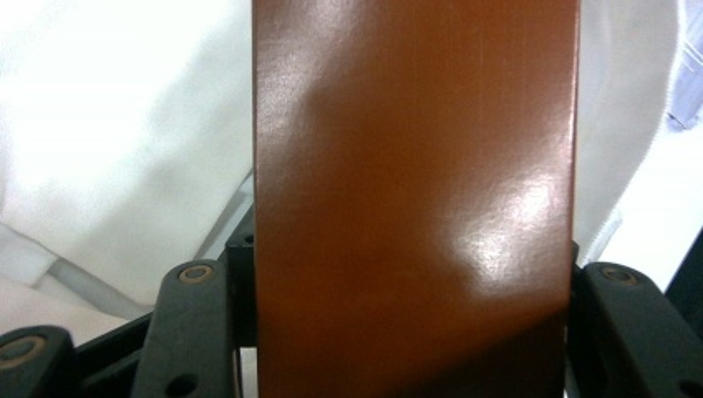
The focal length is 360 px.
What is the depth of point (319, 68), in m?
0.07
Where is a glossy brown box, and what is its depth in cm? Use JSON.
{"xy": [415, 199], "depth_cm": 6.8}
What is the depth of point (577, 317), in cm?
7.2
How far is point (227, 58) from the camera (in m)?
0.18
